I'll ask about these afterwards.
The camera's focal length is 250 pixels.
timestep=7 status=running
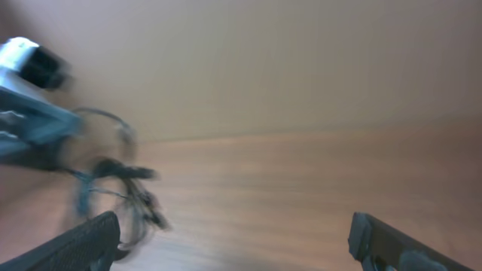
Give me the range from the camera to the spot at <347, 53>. approximately 54.1 centimetres
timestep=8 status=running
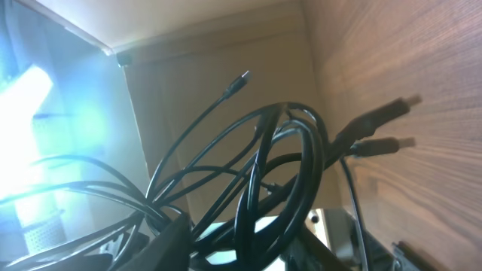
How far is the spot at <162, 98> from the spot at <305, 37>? approximately 59.8 centimetres
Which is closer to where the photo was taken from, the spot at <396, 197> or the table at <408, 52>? the table at <408, 52>
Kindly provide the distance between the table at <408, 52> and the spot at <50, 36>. approximately 310.2 centimetres
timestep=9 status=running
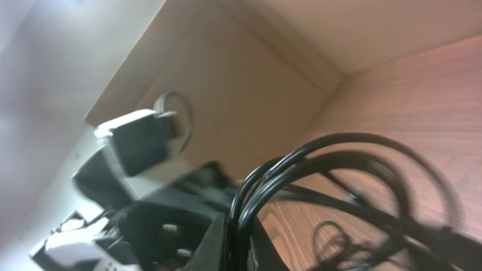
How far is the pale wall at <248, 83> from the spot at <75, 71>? approximately 199.1 centimetres
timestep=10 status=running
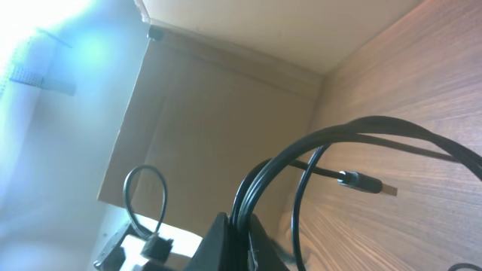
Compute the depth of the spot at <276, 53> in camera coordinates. approximately 93.5 centimetres
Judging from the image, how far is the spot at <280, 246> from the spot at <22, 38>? approximately 245.4 centimetres
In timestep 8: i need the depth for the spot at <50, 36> approximately 242.9 centimetres
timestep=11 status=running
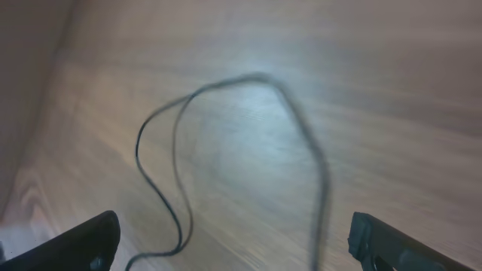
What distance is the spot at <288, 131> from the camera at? approximately 21.1 centimetres
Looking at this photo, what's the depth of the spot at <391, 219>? approximately 15.8 centimetres
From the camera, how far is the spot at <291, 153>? approximately 20.6 centimetres
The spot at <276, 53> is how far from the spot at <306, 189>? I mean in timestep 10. approximately 52.0 centimetres
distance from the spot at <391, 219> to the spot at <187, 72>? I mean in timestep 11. approximately 25.7 centimetres
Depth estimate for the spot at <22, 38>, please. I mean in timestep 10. approximately 193.9 centimetres
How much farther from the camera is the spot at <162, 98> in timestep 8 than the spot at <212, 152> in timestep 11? 72.5 centimetres
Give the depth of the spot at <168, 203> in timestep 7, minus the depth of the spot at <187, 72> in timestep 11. 22.9 centimetres
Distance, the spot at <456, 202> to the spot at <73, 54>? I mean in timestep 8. approximately 298.0 centimetres
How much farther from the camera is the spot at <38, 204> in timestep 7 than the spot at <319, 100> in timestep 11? 49.3 centimetres
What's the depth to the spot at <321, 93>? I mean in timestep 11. approximately 20.0 centimetres
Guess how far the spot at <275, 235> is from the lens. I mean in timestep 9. approximately 67.8 centimetres
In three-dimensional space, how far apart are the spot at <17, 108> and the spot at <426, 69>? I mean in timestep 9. approximately 294.9 centimetres
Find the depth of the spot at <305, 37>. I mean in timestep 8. approximately 88.3 centimetres
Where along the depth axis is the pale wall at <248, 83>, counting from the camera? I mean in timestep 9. approximately 96.6 centimetres
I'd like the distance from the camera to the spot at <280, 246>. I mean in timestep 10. approximately 87.7 centimetres
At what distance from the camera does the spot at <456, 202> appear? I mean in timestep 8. approximately 33.3 centimetres
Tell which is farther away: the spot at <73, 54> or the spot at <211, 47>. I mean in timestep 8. the spot at <73, 54>
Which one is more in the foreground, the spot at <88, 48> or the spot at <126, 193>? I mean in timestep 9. the spot at <126, 193>
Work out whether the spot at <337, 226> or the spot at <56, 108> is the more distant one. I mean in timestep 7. the spot at <337, 226>
